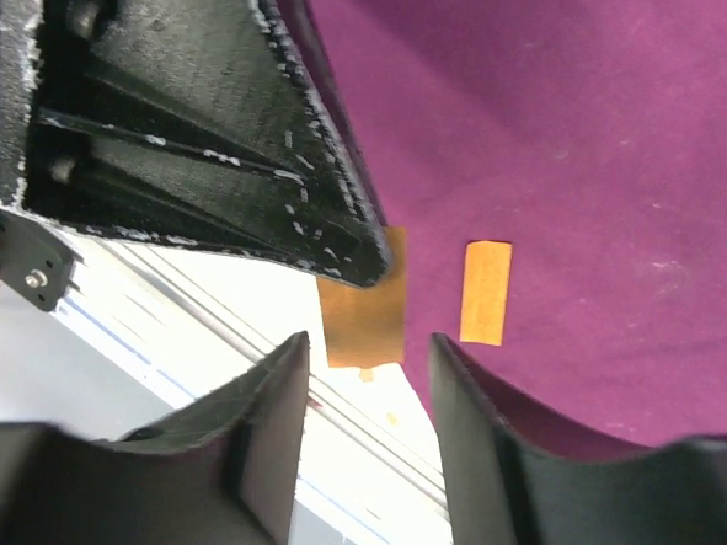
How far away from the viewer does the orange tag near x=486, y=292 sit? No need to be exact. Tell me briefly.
Roughly 24 cm.
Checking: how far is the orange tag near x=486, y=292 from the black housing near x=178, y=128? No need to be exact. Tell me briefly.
Around 18 cm.
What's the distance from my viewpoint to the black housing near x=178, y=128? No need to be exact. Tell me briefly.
Somewhere near 9 cm.
